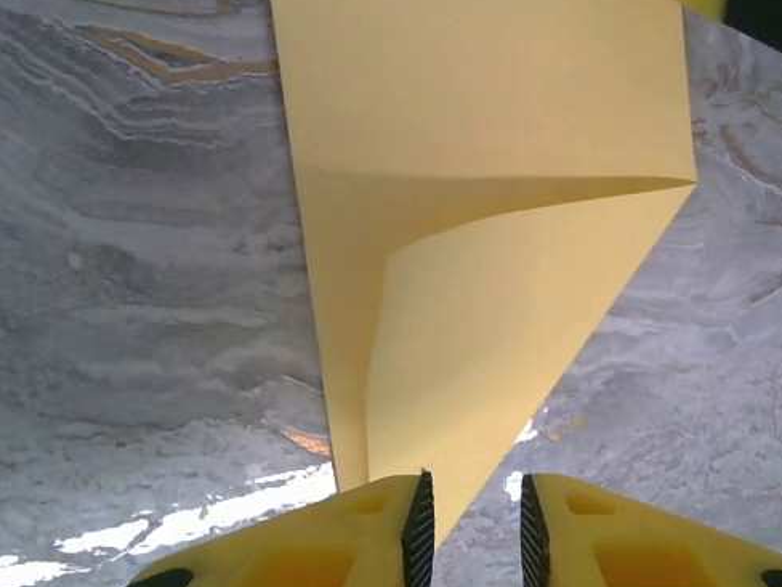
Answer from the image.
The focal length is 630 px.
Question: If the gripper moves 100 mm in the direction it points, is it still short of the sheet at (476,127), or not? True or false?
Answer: false

